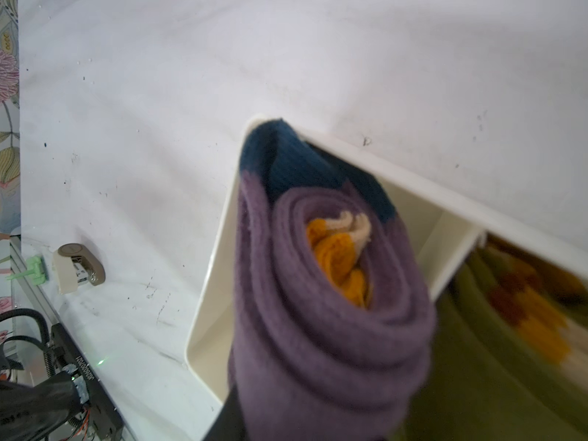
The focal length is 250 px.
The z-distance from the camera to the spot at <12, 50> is 36 centimetres.
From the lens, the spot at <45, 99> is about 31 centimetres away.
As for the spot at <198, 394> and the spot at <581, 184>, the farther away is the spot at <198, 394>.
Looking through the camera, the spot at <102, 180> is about 27 centimetres away.
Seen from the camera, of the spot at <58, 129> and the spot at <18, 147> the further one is the spot at <18, 147>.
